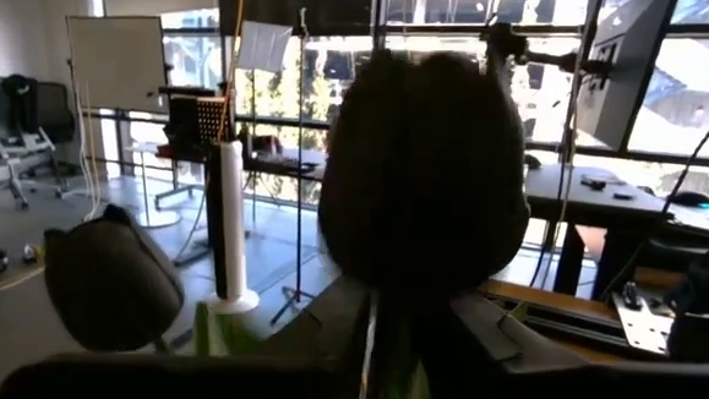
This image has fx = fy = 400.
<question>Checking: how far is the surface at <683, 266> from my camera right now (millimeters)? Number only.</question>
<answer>854</answer>
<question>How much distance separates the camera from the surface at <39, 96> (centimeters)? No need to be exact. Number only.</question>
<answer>364</answer>
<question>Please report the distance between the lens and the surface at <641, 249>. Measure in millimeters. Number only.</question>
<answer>876</answer>
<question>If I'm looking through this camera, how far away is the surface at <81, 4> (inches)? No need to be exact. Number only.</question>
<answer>154</answer>
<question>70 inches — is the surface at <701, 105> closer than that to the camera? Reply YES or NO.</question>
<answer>NO</answer>
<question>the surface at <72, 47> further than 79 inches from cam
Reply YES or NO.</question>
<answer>YES</answer>
